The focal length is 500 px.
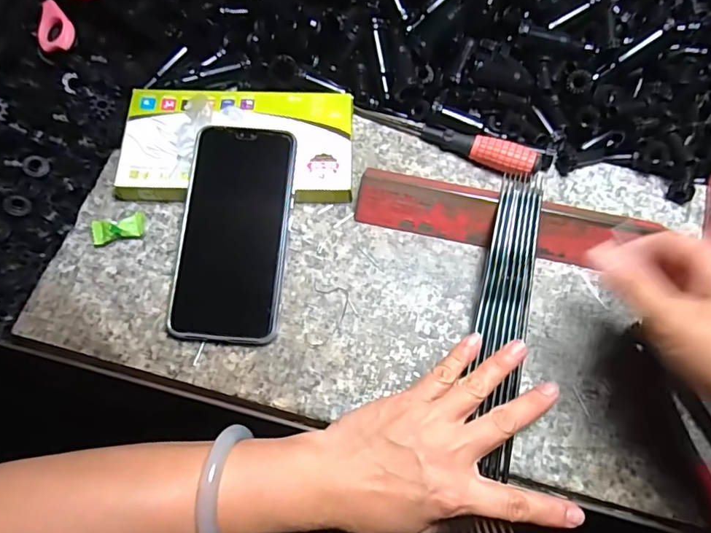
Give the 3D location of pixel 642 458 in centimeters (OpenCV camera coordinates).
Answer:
(18.5, 12.4, 31.8)

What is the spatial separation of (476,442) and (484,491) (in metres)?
0.03

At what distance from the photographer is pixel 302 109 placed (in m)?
0.40

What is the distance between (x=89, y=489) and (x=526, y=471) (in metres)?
0.25

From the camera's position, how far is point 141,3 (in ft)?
1.46

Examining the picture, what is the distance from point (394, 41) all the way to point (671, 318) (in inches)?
12.34

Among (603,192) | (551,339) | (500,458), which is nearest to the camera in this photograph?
(500,458)

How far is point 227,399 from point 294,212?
14.8 cm

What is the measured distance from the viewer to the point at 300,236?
38.4cm

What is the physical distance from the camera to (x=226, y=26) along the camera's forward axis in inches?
17.73

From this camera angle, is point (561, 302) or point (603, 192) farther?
point (603, 192)

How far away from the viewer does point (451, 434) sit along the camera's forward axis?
29.2cm

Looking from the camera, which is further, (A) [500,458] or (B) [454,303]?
(B) [454,303]

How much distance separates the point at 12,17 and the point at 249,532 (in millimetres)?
444

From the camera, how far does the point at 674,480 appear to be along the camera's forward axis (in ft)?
1.02

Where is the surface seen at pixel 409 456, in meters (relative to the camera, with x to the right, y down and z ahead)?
(0.031, 0.110, 0.285)

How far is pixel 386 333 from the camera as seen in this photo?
13.81 inches

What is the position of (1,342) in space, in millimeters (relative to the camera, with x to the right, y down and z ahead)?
(-257, 55, 366)

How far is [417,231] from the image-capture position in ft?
1.26

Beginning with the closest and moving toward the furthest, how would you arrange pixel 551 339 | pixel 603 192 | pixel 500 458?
pixel 500 458 < pixel 551 339 < pixel 603 192

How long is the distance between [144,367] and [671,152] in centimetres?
42.3

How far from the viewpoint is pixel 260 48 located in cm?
43.3
